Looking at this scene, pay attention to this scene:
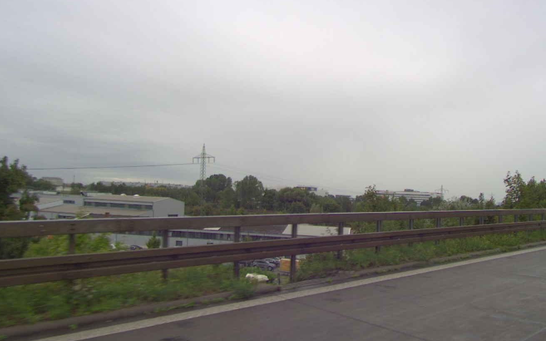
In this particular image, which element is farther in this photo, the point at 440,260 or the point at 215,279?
the point at 215,279

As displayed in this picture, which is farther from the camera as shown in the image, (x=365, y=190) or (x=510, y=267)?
(x=365, y=190)

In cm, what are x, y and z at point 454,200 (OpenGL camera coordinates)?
(3218, -506, -7120)

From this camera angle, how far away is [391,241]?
9270mm

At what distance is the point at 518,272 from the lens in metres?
7.97

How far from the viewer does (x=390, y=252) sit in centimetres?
926

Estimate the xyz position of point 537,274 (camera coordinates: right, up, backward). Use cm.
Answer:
(520, -197, -774)

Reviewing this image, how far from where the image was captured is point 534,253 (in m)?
10.7

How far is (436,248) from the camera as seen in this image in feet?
33.4

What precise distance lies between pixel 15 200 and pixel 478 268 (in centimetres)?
4034

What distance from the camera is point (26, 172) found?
39.3 metres

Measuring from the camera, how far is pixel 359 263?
337 inches

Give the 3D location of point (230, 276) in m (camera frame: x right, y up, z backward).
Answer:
(-4.82, -11.79, -47.16)

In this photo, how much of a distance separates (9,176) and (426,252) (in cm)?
3643

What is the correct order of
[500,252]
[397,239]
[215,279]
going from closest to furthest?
[397,239], [500,252], [215,279]

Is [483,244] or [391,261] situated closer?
[391,261]

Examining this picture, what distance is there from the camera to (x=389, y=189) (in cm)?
2407

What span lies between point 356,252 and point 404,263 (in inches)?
41.9

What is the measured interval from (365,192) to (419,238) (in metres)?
14.8

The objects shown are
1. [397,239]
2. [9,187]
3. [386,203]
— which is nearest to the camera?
[397,239]

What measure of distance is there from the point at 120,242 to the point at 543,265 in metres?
10.7

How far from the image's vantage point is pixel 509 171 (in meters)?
25.9

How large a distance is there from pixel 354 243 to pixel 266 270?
4966cm
